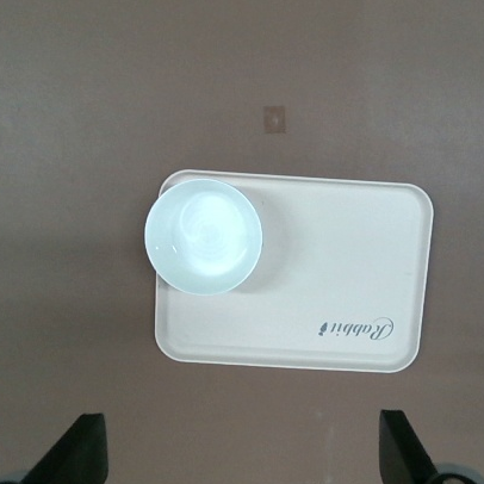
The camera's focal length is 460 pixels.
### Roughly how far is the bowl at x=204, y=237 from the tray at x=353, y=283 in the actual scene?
approx. 0.177 metres

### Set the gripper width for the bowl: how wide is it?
approx. 0.119 metres

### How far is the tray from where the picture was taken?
approx. 0.532 metres

